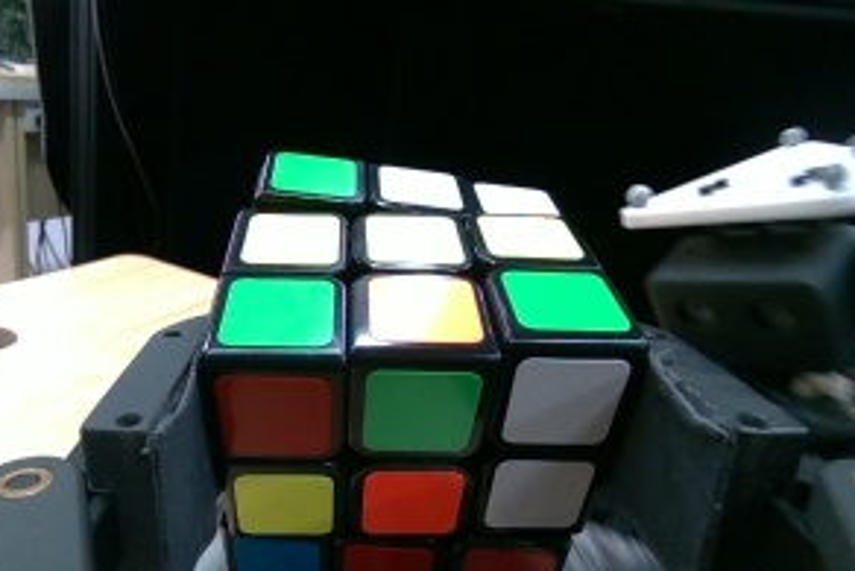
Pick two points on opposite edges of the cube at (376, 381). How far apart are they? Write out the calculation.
True span ≈ 5.9 cm
Endpoints: (197, 359), (627, 414)
Span in the image = √((627 − 197)² + (414 − 359)²) = 434 px
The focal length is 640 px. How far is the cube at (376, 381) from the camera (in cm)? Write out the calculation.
Distance from the camera = focal length × true span ÷ span in the image = 640 × 5.9 ÷ 434 = 8.7 cm
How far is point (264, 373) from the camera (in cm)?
8.5
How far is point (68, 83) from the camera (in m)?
1.472
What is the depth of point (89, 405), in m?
0.413
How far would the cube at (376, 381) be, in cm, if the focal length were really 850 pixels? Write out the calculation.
Distance from the camera = focal length × true span ÷ span in the image = 850 × 5.9 ÷ 434 = 11.6 cm
